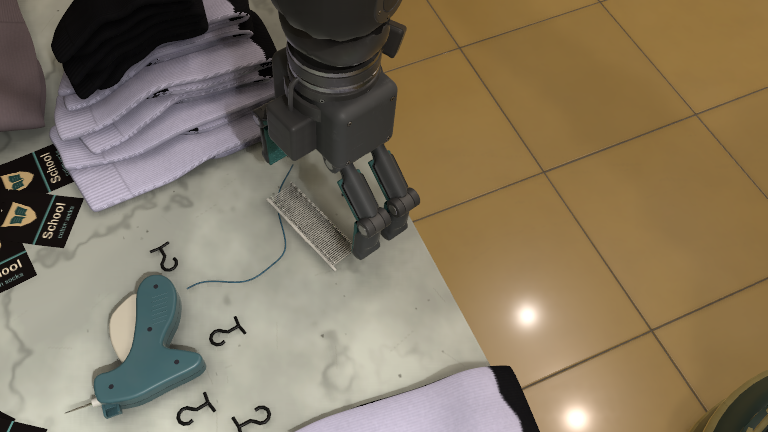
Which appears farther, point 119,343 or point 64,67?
point 64,67

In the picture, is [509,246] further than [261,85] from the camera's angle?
Yes

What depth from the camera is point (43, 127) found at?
701 mm

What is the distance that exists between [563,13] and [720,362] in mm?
938

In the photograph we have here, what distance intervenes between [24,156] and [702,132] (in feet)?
4.708

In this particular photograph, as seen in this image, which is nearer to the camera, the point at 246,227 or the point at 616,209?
the point at 246,227

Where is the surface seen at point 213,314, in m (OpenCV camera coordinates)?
(-0.140, 0.081, 0.600)

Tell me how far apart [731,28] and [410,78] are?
0.822 metres

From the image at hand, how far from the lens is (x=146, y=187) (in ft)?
2.158

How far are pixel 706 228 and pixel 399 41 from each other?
46.42 inches

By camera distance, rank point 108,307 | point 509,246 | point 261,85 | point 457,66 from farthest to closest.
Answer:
point 457,66
point 509,246
point 261,85
point 108,307

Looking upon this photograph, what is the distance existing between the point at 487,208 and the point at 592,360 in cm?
37.5

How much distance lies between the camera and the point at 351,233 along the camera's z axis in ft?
2.105

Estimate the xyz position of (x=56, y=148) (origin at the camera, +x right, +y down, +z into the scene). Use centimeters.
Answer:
(-30.3, -6.2, 67.4)

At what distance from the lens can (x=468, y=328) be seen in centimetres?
59.5

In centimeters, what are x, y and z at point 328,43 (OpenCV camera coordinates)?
(-3.4, -10.7, 45.2)

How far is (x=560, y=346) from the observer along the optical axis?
1.373 meters

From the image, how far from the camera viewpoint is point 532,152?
5.284 feet

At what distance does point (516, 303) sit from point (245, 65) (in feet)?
2.934

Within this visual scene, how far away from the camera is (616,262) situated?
4.817ft

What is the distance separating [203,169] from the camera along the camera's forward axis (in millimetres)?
676

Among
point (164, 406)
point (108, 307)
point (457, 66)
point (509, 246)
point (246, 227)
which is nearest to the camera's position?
point (164, 406)

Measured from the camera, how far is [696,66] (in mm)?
1749
